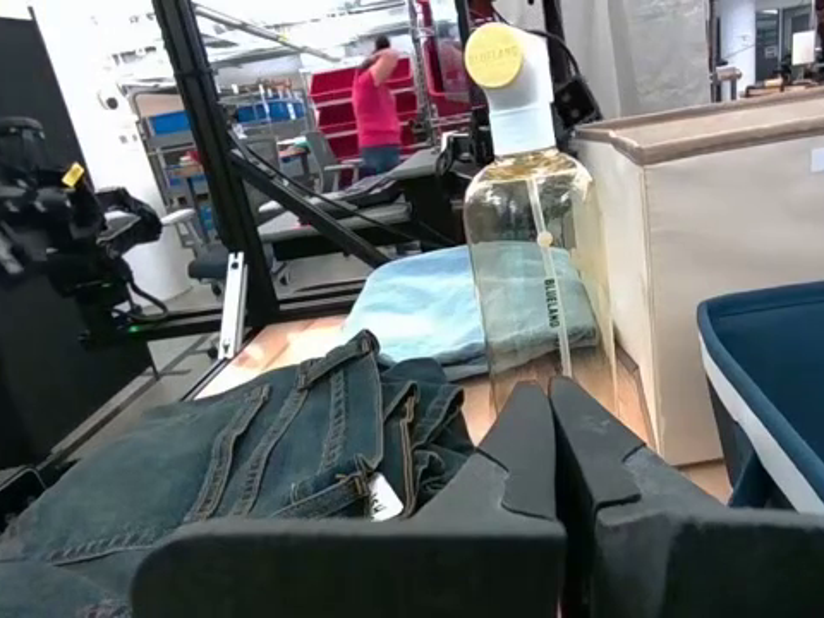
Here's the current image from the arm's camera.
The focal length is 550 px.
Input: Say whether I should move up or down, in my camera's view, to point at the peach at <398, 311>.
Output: I don't see any peach in this image.
